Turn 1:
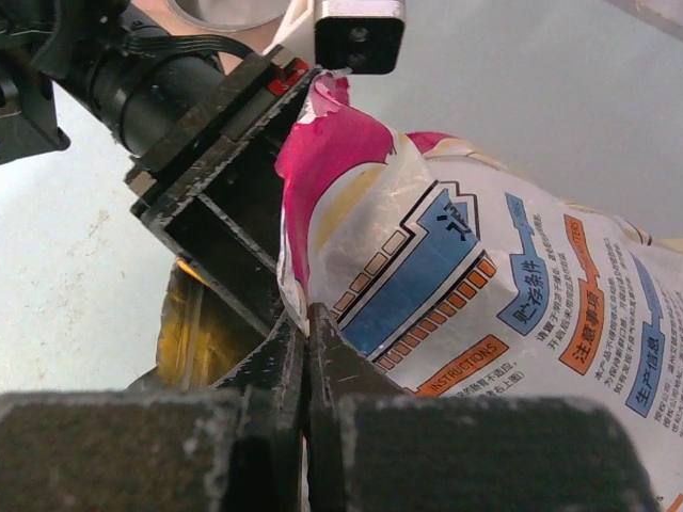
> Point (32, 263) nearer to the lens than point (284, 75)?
No
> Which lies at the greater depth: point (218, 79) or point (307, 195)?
point (218, 79)
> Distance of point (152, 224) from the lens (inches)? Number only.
6.9
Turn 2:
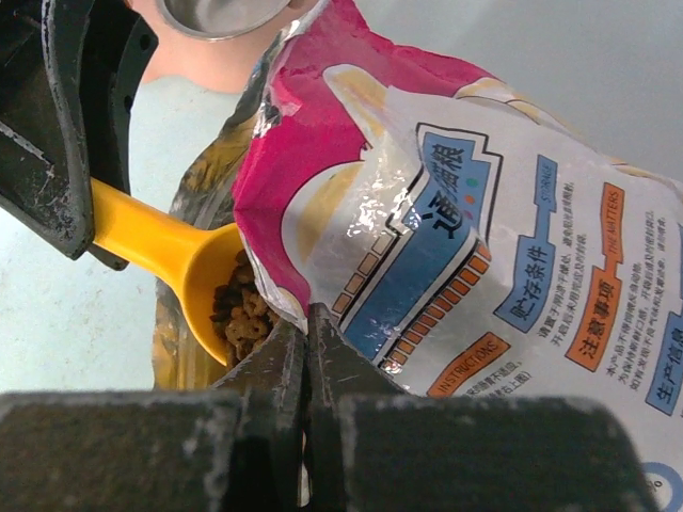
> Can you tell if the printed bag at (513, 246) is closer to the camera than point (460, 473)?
No
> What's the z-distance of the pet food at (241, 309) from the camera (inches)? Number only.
6.4
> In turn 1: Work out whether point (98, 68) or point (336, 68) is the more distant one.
point (336, 68)
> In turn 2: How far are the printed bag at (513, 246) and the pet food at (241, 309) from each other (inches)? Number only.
3.6
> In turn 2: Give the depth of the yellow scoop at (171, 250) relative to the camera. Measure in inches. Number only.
6.3
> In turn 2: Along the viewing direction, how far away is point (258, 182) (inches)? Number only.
5.1
